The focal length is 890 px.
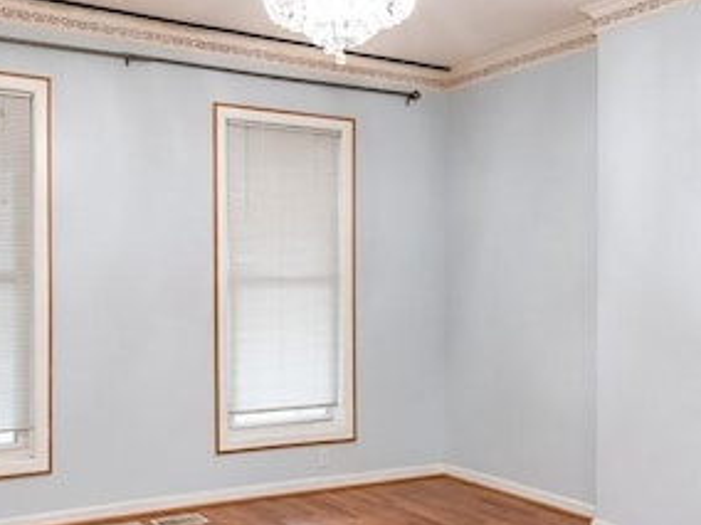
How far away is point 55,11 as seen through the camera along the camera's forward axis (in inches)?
187

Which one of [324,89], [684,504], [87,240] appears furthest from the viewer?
[324,89]

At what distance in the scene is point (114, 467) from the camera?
4.94 metres

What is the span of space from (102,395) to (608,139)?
305 cm

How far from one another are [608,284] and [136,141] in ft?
8.90

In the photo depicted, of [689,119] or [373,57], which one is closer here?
[689,119]

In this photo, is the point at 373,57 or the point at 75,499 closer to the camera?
the point at 75,499

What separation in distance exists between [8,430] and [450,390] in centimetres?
290

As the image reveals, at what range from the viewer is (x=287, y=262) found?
564 cm

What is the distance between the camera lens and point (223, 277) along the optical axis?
5.31m

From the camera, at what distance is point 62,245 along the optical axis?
189 inches

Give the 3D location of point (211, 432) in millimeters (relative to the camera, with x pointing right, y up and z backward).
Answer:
(-823, -1009, -5242)

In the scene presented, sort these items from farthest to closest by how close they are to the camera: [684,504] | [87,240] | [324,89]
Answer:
[324,89] > [87,240] > [684,504]

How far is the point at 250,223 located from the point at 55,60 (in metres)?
1.45

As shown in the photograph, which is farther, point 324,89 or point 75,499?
point 324,89

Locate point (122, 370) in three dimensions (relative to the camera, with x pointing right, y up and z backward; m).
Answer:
(-1.27, -0.61, -4.97)

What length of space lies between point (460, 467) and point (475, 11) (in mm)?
3020

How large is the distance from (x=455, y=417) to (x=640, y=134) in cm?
249

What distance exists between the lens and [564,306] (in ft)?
17.2

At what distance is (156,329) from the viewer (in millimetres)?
5078

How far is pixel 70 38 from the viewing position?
4.88 m

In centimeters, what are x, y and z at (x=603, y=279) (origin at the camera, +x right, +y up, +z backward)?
(133, -9, -465)

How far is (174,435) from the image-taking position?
512cm
